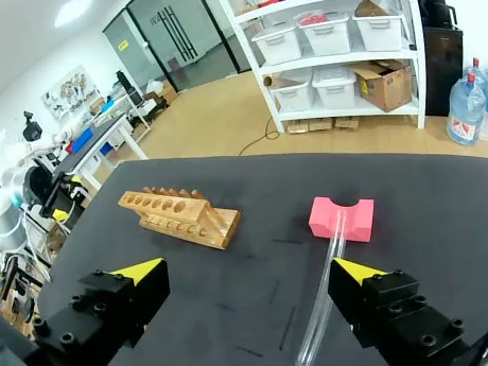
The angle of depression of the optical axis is 41°.
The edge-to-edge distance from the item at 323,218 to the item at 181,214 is 12.3 centimetres.
